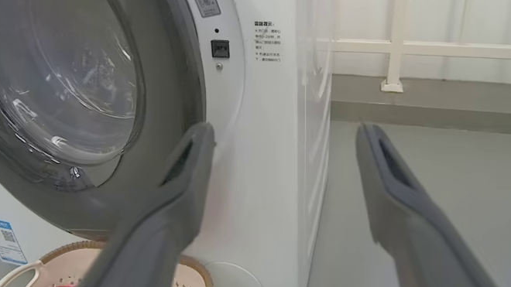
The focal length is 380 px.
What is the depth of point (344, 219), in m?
0.869
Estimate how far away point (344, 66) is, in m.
1.471
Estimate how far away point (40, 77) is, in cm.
57.7
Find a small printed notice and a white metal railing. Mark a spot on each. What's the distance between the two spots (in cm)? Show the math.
Small printed notice: at (264, 29), depth ≈ 42.5 cm
White metal railing: at (395, 47), depth ≈ 131.0 cm
Gap in the image plane ≈ 44.7 cm
Depth gap = 131.0 - 42.5 = 88.5 cm
Straight-line distance = √(gap in the image plane² + depth gap²) = √(44.7² + 88.5²) = 99.1 cm
